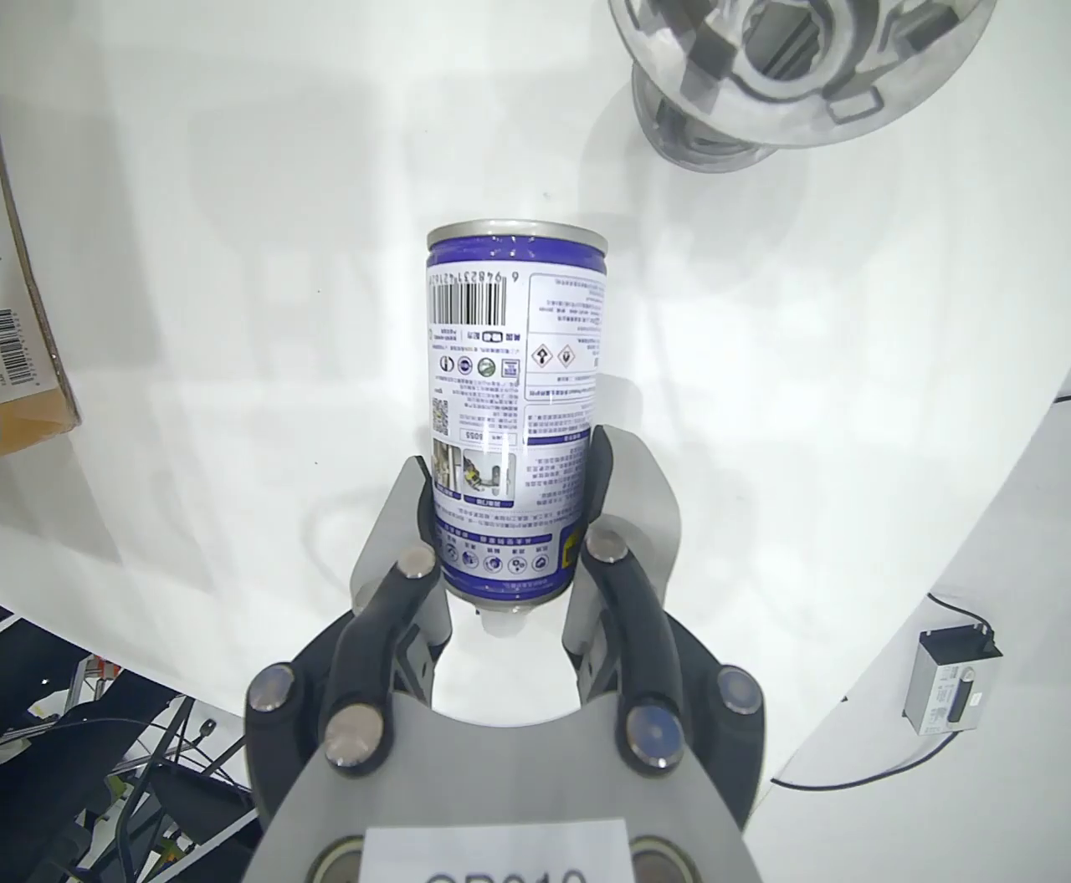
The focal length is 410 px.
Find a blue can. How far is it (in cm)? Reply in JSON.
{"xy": [515, 293], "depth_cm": 8.4}
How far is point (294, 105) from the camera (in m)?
0.117
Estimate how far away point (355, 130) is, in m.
0.117
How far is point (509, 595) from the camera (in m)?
0.103
